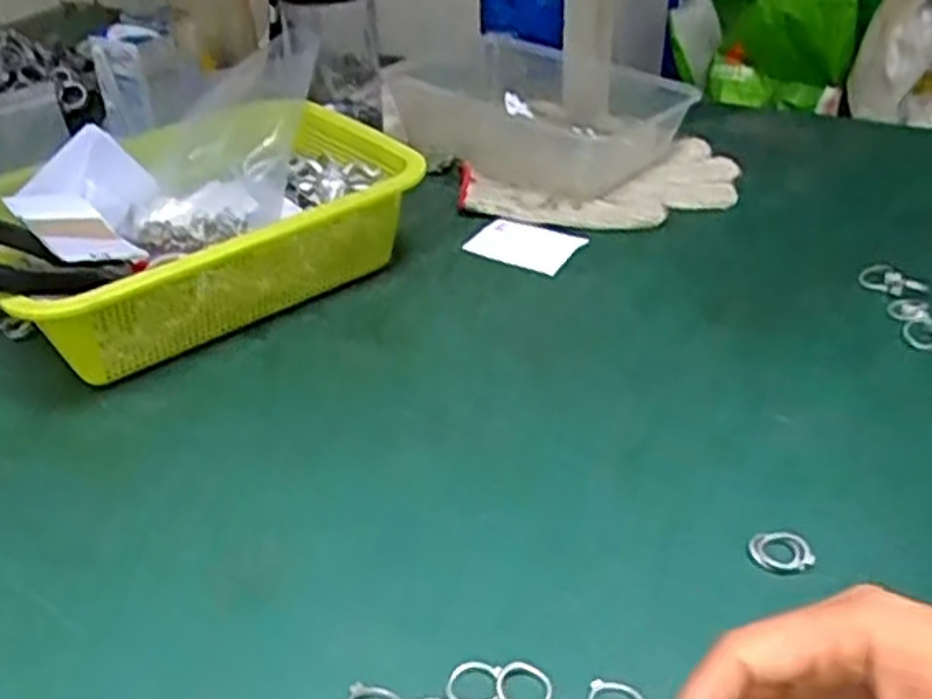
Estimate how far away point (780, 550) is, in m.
0.390
